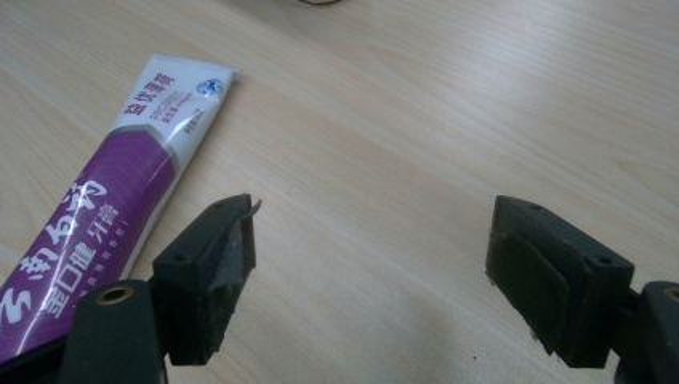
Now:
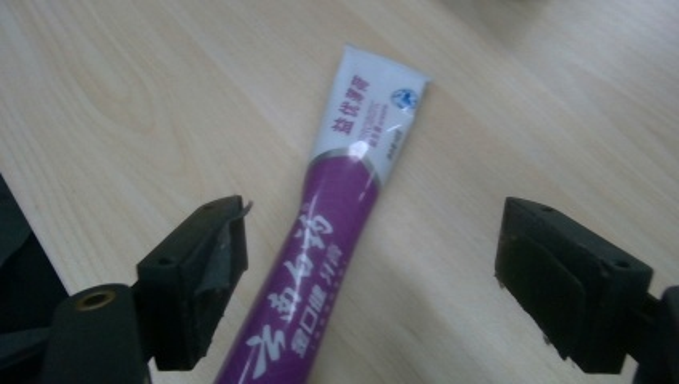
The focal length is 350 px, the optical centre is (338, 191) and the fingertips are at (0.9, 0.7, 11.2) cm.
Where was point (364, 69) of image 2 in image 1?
[169, 68]
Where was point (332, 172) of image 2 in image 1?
[117, 143]
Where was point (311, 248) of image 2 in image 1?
[78, 210]
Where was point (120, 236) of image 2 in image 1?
out of view
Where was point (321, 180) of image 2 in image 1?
[105, 150]
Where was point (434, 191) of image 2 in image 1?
[247, 160]
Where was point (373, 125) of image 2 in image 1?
[169, 106]
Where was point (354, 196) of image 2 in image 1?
[138, 162]
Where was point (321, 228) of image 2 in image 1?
[92, 191]
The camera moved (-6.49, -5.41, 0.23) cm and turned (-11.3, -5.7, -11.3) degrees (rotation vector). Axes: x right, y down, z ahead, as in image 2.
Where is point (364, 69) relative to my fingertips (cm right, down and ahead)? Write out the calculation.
In image 1: (169, 68)
Lens distortion: small
With the camera's turn undone = (169, 68) rotated by (11.3, 5.7, 11.3) degrees = (231, -40)
Disparity in x = 231 - 364 = -133 px
Pixels from centre = 231 - 338 = -107 px
Depth = (focal length · move right - pixels from centre · move ahead) / disparity = (350 · (-6.49) - (-107) · 0.23) / (-133) = (-2271.5 - (-24.61)) / (-133) = -2246.89 / (-133) = 16.9 cm
Right of the camera = (x - centre x) · depth / focal length = (364 - 338) · 16.9 / 350 = 1.3 cm
Down from the camera = (y - centre y) · depth / focal length = (69 - 191) · 16.9 / 350 = -5.9 cm
Offset = (right, down, depth) - fingertips = (1.3, -5.9, 16.9) - (0.9, 0.7, 11.2) = (0.4, -6.6, 5.7) cm
Is that point where the fingertips would close? no
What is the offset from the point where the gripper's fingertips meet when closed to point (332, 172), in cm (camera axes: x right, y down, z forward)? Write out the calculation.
In image 1: (117, 143)
Lens distortion: small
With the camera's turn undone = (117, 143) rotated by (11.3, 5.7, 11.3) degrees = (172, 35)
Disparity in x = 172 - 332 = -160 px
Pixels from centre = 172 - 338 = -166 px
Depth = (focal length · move right - pixels from centre · move ahead) / disparity = (350 · (-6.49) - (-166) · 0.23) / (-160) = (-2271.5 - (-38.18)) / (-160) = -2233.32 / (-160) = 14.0 cm
Right of the camera = (x - centre x) · depth / focal length = (332 - 338) · 14.0 / 350 = -0.2 cm
Down from the camera = (y - centre y) · depth / focal length = (172 - 191) · 14.0 / 350 = -0.8 cm
Offset = (right, down, depth) - fingertips = (-0.2, -0.8, 14.0) - (0.9, 0.7, 11.2) = (-1.1, -1.5, 2.8) cm
Is that point where the fingertips would close? no
